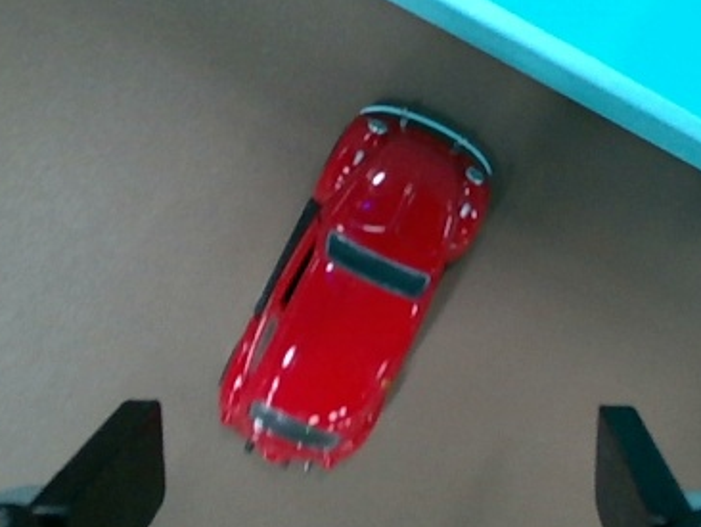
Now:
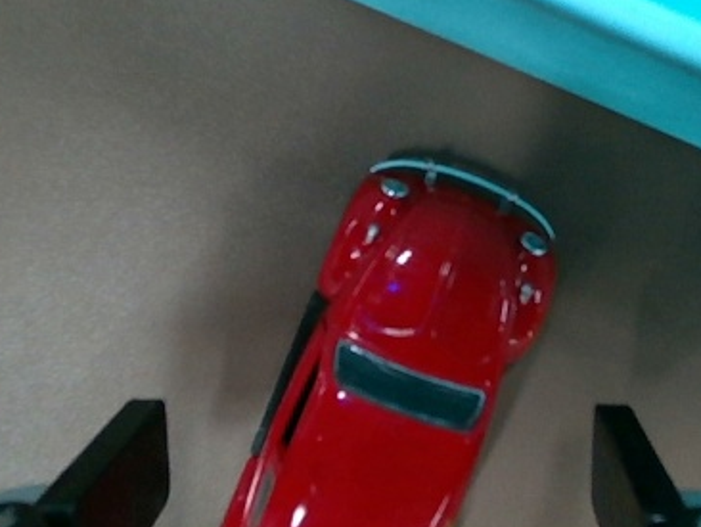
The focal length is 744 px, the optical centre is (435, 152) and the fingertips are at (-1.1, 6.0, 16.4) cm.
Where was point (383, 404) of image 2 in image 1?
[358, 275]
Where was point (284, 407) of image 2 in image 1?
[285, 276]
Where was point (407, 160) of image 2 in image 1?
[387, 106]
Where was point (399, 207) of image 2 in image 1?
[379, 141]
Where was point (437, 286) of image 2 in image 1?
[401, 201]
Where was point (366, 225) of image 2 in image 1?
[354, 151]
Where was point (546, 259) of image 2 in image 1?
[483, 188]
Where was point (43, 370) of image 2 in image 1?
[100, 241]
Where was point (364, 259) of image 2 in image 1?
[351, 176]
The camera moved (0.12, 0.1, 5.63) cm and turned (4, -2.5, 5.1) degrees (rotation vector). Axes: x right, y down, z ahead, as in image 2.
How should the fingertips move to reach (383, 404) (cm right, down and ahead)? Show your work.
In image 1: (358, 275)
Lens distortion: small
Corrected for the turn = (358, 275) rotated by (-4, 2.5, -5.1) degrees = (403, 334)
Shift in y = 334 - 404 = -70 px
Pixels from centre = 334 - 152 = 182 px
Depth = (focal length × move down - pixels from centre × move ahead) / shift = (744 × 0.1 - 182 × 5.63) / (-70) = (74.4 - 1024.66) / (-70) = -950.26 / (-70) = 13.6 cm
Right of the camera = (x - centre x) × depth / focal length = (383 - 435) × 13.6 / 744 = -1.0 cm
Down from the camera = (y - centre y) × depth / focal length = (404 - 152) × 13.6 / 744 = 4.6 cm
Offset = (right, down, depth) - fingertips = (-1.0, 4.6, 13.6) - (-1.1, 6.0, 16.4) = (0.1, -1.4, -2.8) cm
Between the fingers? maybe
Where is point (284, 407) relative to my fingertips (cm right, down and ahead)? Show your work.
In image 1: (285, 276)
Lens distortion: small
Corrected for the turn = (285, 276) rotated by (-4, 2.5, -5.1) degrees = (331, 340)
Shift in y = 340 - 407 = -67 px
Pixels from centre = 340 - 152 = 188 px
Depth = (focal length × move down - pixels from centre × move ahead) / shift = (744 × 0.1 - 188 × 5.63) / (-67) = (74.4 - 1058.44) / (-67) = -984.04 / (-67) = 14.7 cm
Right of the camera = (x - centre x) × depth / focal length = (284 - 435) × 14.7 / 744 = -3.0 cm
Down from the camera = (y - centre y) × depth / focal length = (407 - 152) × 14.7 / 744 = 5.0 cm
Offset = (right, down, depth) - fingertips = (-3.0, 5.0, 14.7) - (-1.1, 6.0, 16.4) = (-1.9, -1.0, -1.7) cm
Between the fingers? maybe
